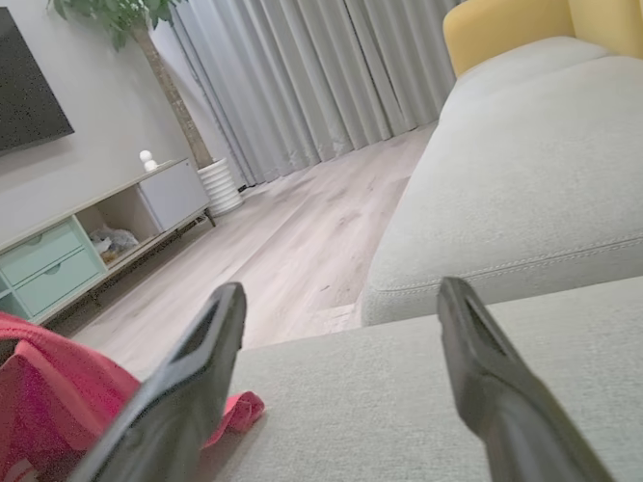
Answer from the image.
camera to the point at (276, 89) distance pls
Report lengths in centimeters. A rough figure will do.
around 382 cm
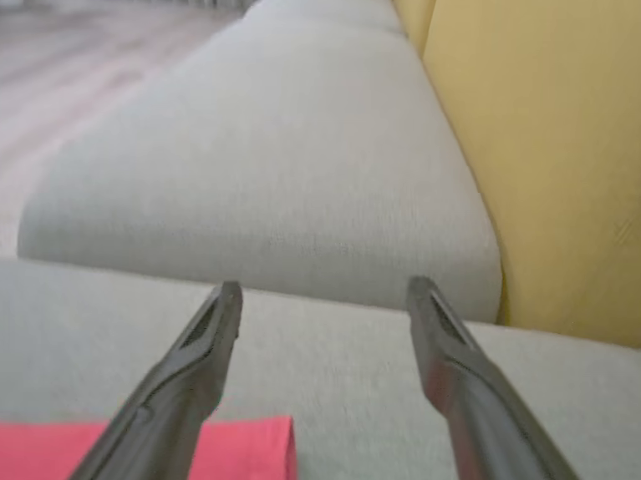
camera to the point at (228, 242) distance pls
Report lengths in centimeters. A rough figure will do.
around 42 cm
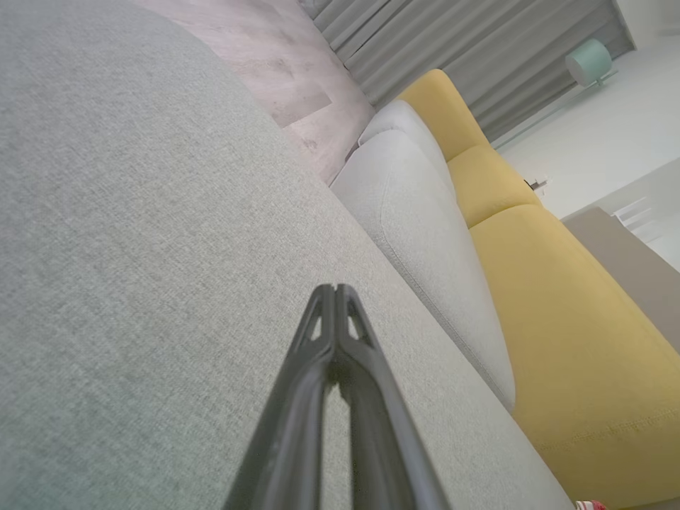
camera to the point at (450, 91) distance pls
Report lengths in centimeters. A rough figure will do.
around 258 cm
